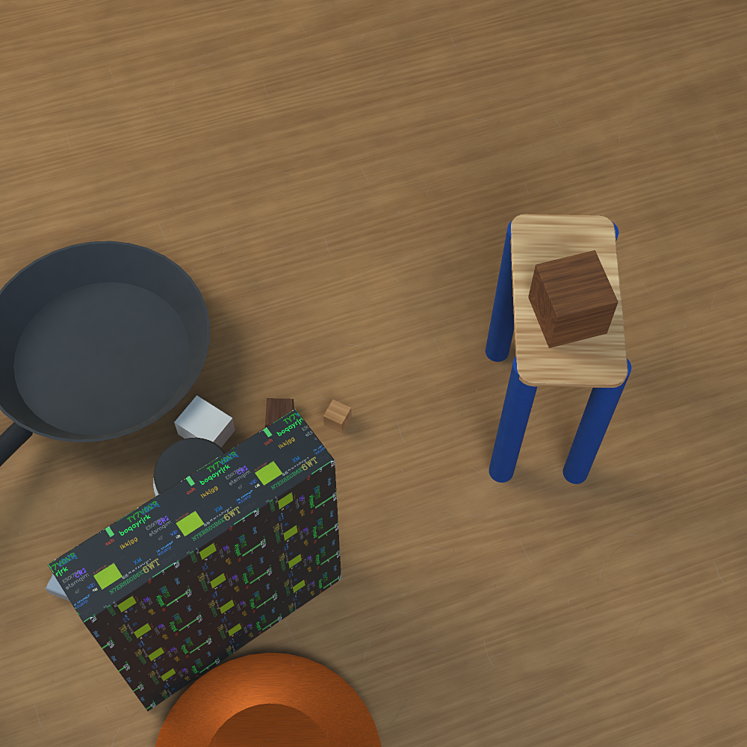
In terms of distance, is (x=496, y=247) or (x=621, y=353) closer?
(x=621, y=353)

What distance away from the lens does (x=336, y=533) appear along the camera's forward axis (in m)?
1.058

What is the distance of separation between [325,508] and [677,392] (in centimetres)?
46.7

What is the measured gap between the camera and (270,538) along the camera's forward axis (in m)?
0.965

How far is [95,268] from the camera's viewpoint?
1318 millimetres

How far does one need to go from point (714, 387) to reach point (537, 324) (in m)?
0.323

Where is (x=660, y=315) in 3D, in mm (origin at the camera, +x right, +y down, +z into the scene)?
(314, -63, 1317)

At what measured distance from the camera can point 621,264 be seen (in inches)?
53.06

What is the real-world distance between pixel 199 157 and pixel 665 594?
719 mm

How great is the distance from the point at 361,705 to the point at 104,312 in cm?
50.9

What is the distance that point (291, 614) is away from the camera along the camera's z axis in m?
1.158

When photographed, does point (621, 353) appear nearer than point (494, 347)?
Yes

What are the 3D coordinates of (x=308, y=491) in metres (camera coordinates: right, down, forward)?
(-0.051, 0.092, 0.937)

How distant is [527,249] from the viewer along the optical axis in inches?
42.58

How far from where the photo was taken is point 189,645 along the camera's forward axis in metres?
1.043

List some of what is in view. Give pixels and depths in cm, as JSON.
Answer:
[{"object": "box", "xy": [210, 560], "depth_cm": 92.0}, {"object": "block", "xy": [205, 422], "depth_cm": 122.1}]

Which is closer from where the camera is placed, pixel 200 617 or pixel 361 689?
pixel 200 617

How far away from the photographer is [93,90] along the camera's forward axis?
4.793ft
